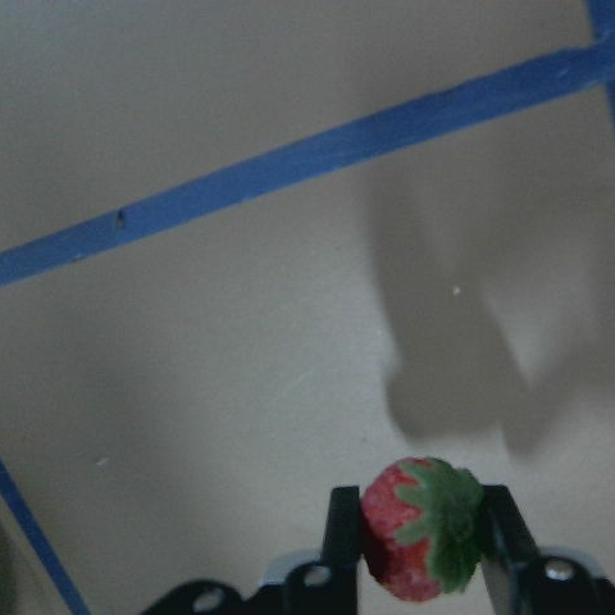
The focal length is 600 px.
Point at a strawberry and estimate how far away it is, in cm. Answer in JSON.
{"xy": [422, 502], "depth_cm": 13.4}
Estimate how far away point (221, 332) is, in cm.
17.9
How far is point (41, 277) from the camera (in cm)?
18.8
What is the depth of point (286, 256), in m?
0.165
